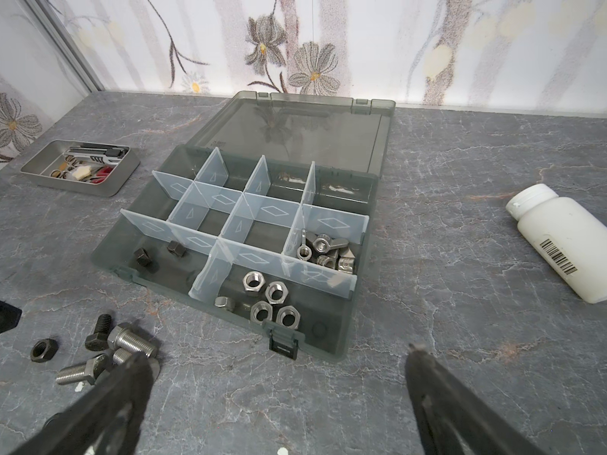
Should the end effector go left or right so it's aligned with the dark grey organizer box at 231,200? Left
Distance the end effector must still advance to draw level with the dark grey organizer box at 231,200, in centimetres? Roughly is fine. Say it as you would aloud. Twenty-five centimetres
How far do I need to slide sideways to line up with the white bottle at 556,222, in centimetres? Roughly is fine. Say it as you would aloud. Twenty-seven centimetres to the right
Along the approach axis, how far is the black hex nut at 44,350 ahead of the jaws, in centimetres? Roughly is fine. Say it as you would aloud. Fourteen centimetres
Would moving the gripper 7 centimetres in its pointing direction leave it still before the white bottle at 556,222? Yes
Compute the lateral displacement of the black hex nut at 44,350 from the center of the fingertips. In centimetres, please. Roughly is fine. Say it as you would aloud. Twenty-seven centimetres to the left
